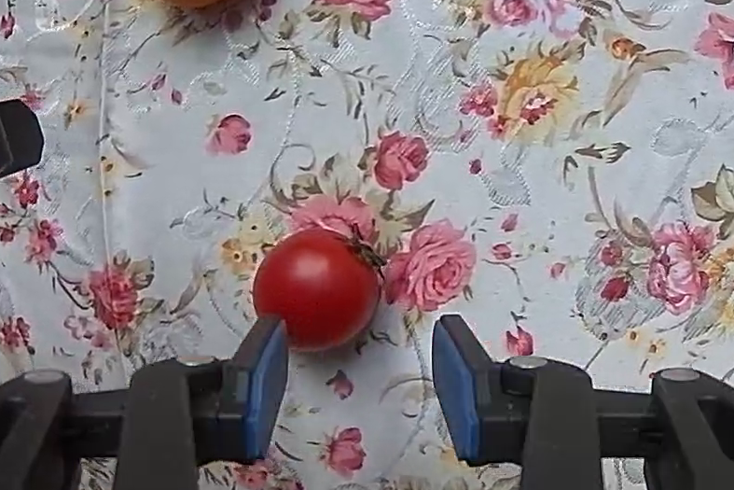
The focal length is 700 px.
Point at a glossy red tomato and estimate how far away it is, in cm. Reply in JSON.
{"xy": [313, 280], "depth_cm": 18.2}
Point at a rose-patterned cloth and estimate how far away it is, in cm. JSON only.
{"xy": [666, 10], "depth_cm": 18.5}
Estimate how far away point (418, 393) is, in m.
0.201
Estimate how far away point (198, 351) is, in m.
0.217
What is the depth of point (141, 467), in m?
0.066
